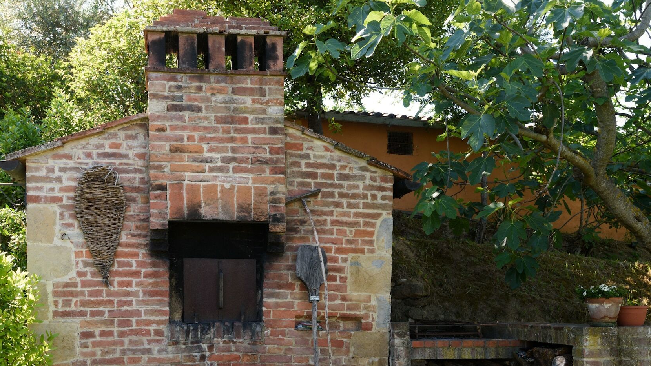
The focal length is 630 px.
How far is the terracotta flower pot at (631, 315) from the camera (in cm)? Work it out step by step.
Opposite edges: (618, 315), (646, 315)
Real span ≈ 27.0 cm
Span in pixels = 646 - 618 = 28 px
Depth = focal length · real span / span in pixels = 630 · 27.0 / 28 = 607.5 cm
